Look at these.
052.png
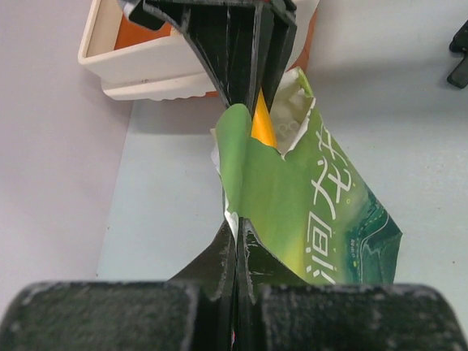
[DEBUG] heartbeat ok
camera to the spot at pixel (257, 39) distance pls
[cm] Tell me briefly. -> It's about 21.5 centimeters away.
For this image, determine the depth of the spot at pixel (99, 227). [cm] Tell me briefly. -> Its depth is about 62.5 centimeters.
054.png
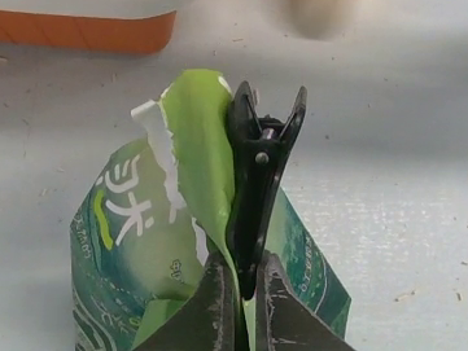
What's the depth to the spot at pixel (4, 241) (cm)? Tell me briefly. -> 33.6 centimeters, roughly.
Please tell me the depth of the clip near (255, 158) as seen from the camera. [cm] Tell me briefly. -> Looks like 15.1 centimeters.
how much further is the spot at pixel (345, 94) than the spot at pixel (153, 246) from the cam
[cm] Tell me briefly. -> Depth difference is 18.3 centimeters.
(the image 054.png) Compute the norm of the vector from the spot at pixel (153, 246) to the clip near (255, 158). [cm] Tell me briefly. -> Estimated: 7.1 centimeters.
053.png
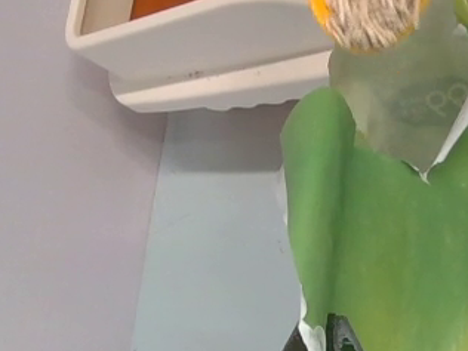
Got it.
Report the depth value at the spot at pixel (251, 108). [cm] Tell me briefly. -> The depth is 59.2 centimeters.
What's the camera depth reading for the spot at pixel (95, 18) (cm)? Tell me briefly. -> About 53.6 centimeters.
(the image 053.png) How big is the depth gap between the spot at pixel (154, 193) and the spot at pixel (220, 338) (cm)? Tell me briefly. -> About 11.6 centimeters.
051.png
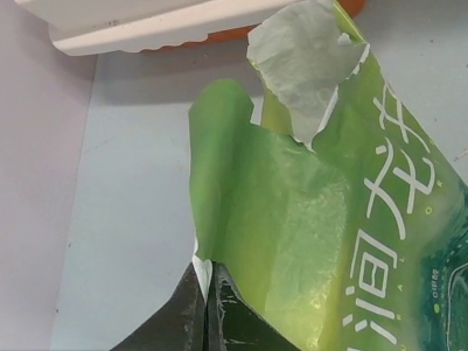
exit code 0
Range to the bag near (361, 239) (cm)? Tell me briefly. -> The depth is 19.3 centimeters.
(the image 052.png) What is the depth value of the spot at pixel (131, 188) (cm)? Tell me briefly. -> Estimated at 62.3 centimeters.
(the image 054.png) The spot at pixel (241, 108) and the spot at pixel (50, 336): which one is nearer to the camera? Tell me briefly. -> It's the spot at pixel (241, 108).
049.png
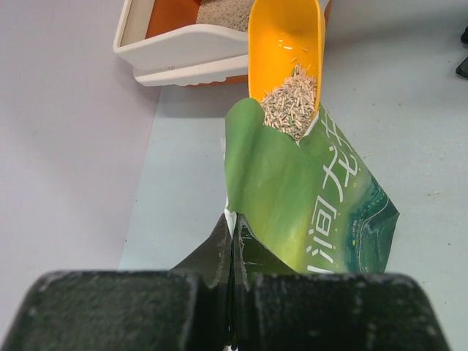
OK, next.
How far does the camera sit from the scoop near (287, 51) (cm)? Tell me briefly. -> Around 23.0 centimeters.
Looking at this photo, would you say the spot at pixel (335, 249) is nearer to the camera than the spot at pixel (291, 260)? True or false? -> false
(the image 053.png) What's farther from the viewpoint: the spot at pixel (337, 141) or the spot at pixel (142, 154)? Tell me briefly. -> It would be the spot at pixel (142, 154).
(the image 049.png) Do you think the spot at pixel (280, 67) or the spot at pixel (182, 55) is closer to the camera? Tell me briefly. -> The spot at pixel (280, 67) is closest.
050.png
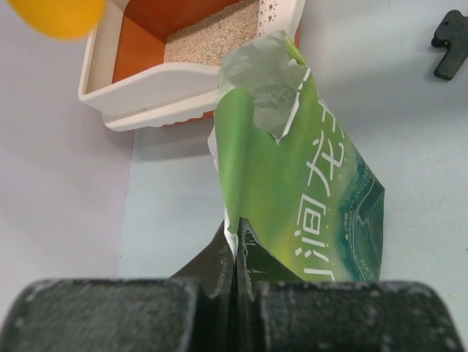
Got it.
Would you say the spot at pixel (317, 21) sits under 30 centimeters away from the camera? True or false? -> false
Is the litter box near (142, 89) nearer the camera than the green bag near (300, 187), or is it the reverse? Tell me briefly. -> Should be the green bag.
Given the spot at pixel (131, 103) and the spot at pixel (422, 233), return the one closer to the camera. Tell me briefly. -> Going with the spot at pixel (422, 233).
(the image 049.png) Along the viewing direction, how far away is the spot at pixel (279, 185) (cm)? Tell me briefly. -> Its depth is about 17.6 centimeters.
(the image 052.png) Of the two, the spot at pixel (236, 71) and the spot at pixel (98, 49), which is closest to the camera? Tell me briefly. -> The spot at pixel (236, 71).
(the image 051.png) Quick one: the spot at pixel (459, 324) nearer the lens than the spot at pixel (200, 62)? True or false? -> true
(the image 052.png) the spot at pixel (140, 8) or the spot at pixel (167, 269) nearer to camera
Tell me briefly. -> The spot at pixel (140, 8).
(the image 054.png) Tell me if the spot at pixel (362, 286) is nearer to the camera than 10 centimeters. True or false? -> false
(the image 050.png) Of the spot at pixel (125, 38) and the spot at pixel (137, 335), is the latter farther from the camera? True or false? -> false
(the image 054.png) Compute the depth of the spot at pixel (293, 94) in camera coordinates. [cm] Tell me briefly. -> Close to 38.1 centimeters.
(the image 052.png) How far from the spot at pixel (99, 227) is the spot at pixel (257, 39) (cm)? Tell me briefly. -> 53.2 centimeters or so.
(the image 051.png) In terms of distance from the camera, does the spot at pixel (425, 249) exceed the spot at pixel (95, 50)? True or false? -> false
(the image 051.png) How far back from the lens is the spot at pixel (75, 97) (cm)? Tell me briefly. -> Depth: 64.0 centimeters.
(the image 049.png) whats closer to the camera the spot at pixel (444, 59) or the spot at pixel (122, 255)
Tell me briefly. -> The spot at pixel (444, 59).
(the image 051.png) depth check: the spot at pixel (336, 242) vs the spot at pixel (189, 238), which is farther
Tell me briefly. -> The spot at pixel (189, 238) is farther.
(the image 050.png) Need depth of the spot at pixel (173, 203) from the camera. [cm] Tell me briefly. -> The depth is 57.4 centimeters.
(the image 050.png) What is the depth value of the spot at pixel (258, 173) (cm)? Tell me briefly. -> 16.7 centimeters, roughly.
